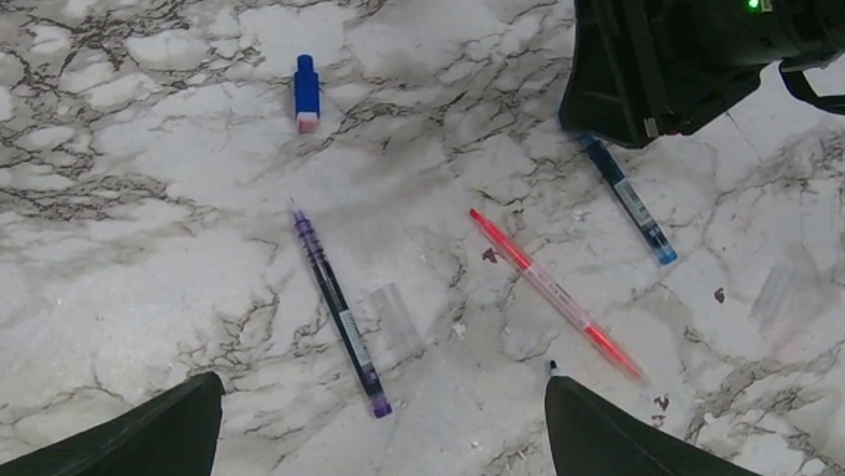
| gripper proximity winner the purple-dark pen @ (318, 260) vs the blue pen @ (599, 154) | The purple-dark pen |
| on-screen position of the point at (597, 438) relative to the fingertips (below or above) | Below |
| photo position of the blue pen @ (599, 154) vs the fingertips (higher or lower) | Higher |
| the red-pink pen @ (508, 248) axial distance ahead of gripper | 6.2 in |
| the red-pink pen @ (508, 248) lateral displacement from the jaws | Right by 2.5 in |
